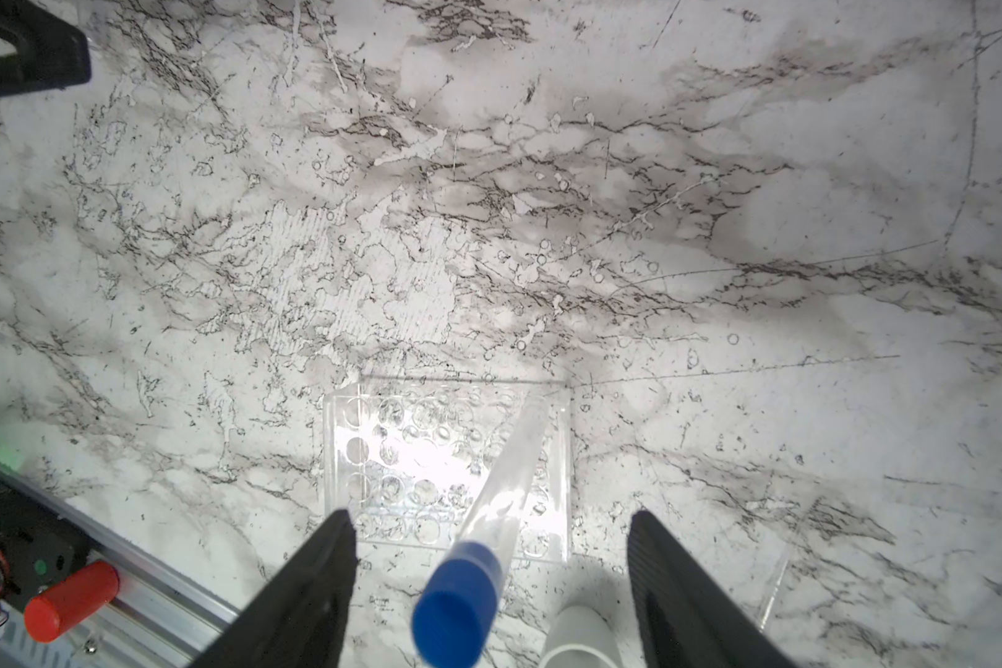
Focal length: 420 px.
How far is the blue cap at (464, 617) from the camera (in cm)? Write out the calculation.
Real size ≈ 1.5 cm
Endpoints: (418, 601), (490, 627)
Apparent size = √((490 − 418)² + (627 − 601)²) = 77 px
Distance from the camera = focal length × real size ÷ apparent size = 420 × 1.5 ÷ 77 = 8.2 cm
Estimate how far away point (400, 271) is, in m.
0.25
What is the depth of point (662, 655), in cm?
7.8
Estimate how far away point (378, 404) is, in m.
0.26
